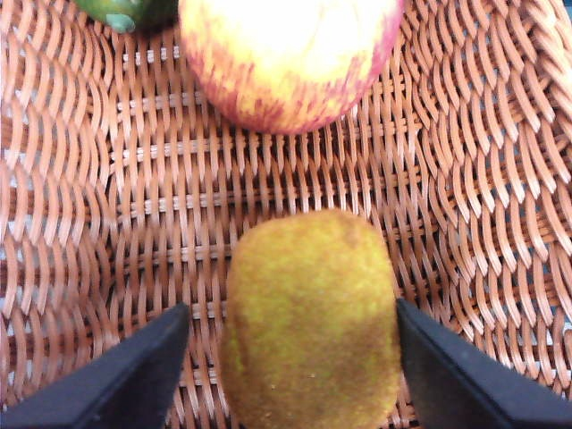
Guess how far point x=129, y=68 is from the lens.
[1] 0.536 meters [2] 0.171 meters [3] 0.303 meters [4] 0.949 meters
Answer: [2] 0.171 meters
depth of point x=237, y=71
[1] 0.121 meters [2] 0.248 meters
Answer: [1] 0.121 meters
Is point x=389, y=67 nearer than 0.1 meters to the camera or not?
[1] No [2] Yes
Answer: [1] No
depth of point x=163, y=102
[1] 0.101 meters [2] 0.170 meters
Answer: [2] 0.170 meters
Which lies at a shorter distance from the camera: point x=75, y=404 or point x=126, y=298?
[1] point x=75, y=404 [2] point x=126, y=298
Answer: [1] point x=75, y=404
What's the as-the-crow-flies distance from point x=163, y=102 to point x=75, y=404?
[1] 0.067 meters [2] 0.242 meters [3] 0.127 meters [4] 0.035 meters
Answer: [3] 0.127 meters
